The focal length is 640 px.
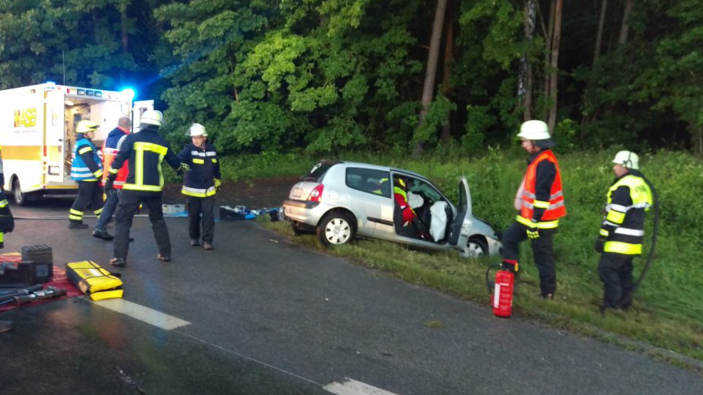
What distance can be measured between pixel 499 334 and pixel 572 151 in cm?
1585

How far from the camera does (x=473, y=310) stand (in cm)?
690

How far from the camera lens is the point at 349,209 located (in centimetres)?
1023

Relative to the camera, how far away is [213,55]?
21.3 meters

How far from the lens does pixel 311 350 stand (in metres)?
5.34

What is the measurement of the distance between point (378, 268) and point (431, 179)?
5566mm

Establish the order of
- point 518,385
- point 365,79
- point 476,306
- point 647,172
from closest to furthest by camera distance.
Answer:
point 518,385 < point 476,306 < point 647,172 < point 365,79

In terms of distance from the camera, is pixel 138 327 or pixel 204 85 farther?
pixel 204 85

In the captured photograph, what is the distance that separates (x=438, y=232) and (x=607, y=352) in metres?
4.96

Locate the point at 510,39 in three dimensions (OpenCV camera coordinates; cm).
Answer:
(495, -492, 2007)

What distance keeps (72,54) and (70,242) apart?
50.2ft

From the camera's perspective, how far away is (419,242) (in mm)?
10583

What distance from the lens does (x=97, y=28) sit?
23.3 metres

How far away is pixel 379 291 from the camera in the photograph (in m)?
7.58

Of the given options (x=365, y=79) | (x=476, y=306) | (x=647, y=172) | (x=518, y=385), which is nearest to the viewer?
(x=518, y=385)

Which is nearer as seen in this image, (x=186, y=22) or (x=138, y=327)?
(x=138, y=327)

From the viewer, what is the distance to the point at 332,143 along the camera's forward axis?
2164cm

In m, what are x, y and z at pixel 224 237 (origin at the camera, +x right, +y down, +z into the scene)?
(-2.13, 0.67, 10.75)

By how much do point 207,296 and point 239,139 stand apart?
561 inches

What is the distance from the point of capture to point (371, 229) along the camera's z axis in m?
10.4

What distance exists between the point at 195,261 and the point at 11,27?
16777 millimetres

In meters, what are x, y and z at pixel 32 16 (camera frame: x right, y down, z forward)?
(-10.60, -6.02, 21.44)

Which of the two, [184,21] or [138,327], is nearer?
[138,327]
